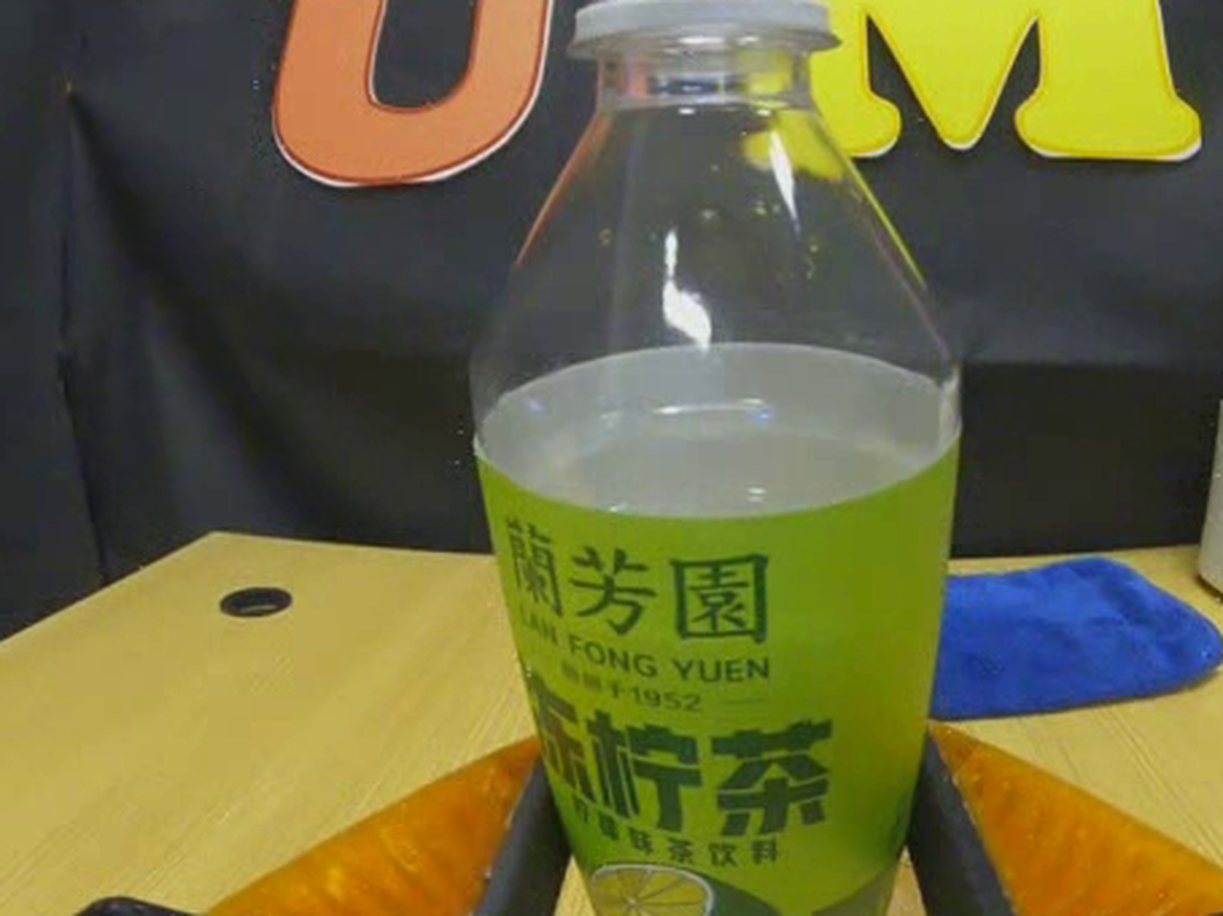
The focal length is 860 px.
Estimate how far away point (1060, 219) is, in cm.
56.1
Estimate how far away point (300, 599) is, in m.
0.51
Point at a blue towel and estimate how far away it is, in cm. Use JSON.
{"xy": [1065, 631], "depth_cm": 44.0}
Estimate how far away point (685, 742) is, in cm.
9.4
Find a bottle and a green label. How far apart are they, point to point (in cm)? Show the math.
Bottle: at (717, 394), depth ~ 8.7 cm
Green label: at (731, 637), depth ~ 8.9 cm
Gap across the image ~ 2.9 cm
Depth gap = 8.9 - 8.7 = 0.2 cm
Straight-line distance = sqrt(gap across the image**2 + depth gap**2) = sqrt(2.9**2 + 0.2**2) = 2.9 cm
